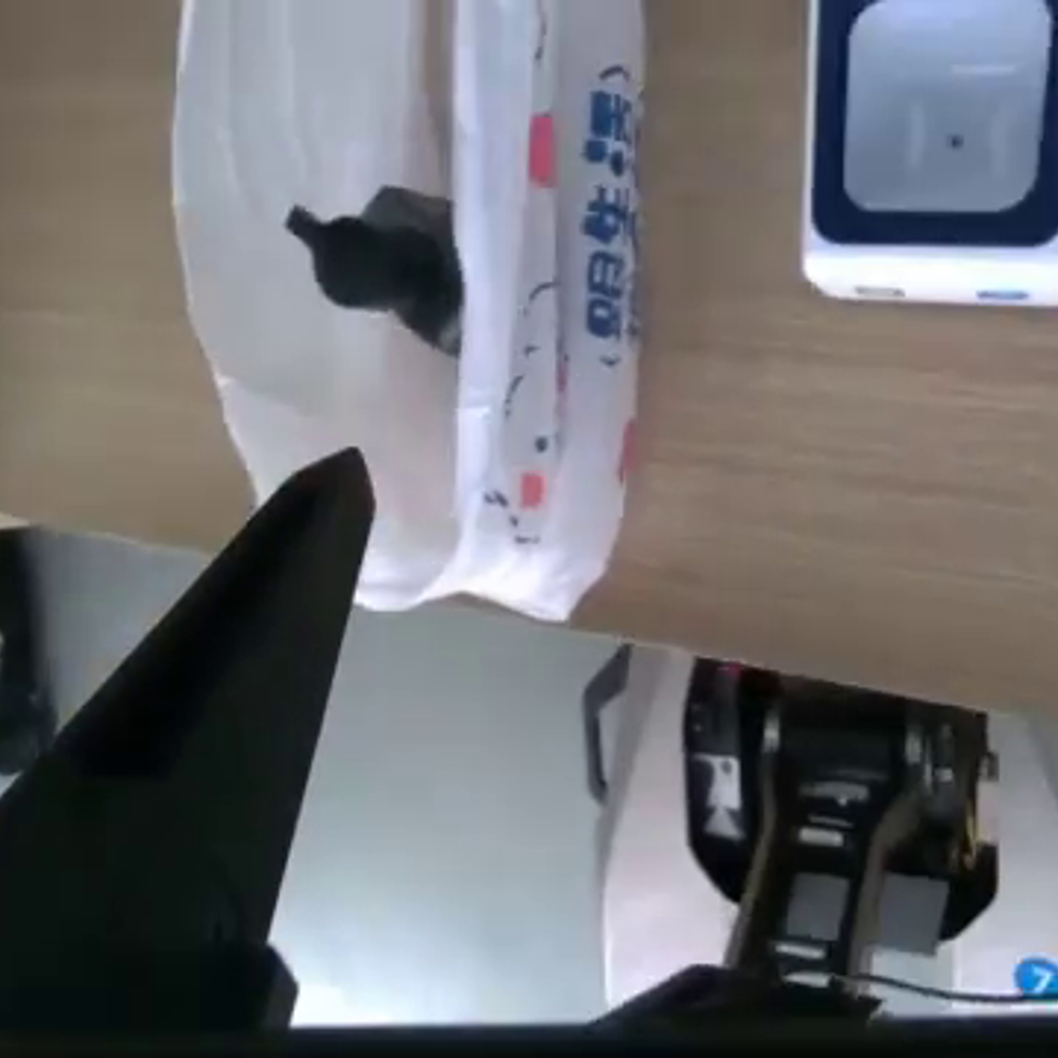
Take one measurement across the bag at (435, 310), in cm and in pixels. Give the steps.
Physical size ≈ 19.3 cm
Edge pixels: (189, 310), (636, 310)
Apparent size = 636 - 189 = 447 px
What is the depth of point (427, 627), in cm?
139.5
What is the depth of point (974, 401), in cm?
37.9
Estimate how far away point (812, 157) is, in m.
0.331
